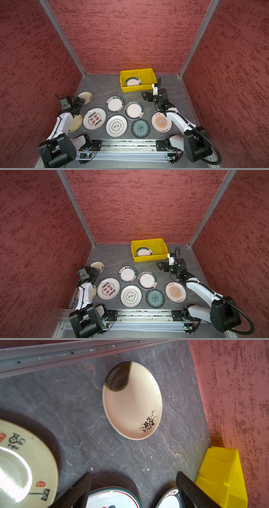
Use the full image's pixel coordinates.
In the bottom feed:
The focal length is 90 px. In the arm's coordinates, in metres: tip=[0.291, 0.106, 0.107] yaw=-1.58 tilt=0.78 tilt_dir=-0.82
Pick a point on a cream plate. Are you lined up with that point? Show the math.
Cream plate: pixel (21, 468)
Where the gripper would land if it went straight down: (102, 454)
Gap right in the picture ≈ -0.100 m
Gap up in the picture ≈ 0.000 m
Picture right, in the arm's axes = (cos(yaw), sin(yaw)) = (cos(-1.58), sin(-1.58)) = (-0.009, -1.000)
Picture up, in the arm's axes = (-sin(yaw), cos(yaw)) = (1.000, -0.009)
Move = gap right × picture right + gap up × picture up = -0.100 × (-0.009, -1.000) + 0.000 × (1.000, -0.009) = (0.001, 0.100) m
Target = tip + move = (0.291, 0.106) + (0.001, 0.100) = (0.292, 0.206) m
Distance to move = √(0.001² + 0.100²) = 0.100 m
Lined up (within 0.02 m)? 0.100 ≥ 0.02, so no
